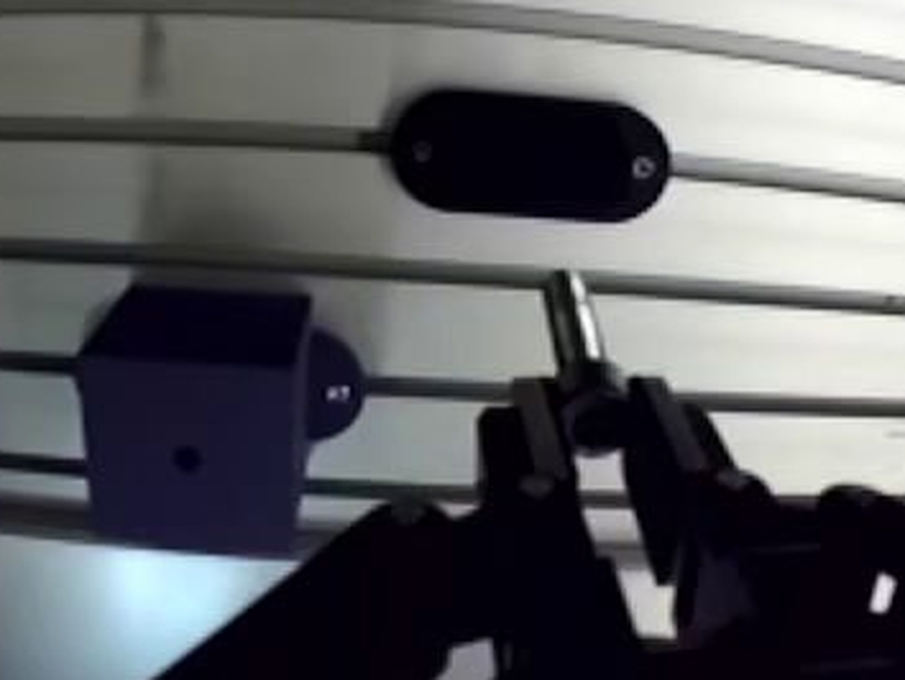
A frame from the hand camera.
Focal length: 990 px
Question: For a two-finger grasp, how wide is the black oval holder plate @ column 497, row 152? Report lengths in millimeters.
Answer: 44 millimeters, roughly.

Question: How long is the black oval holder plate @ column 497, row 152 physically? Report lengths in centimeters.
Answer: 10.4 centimeters or so.

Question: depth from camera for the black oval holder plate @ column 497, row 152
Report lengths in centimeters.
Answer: 35.6 centimeters, roughly.

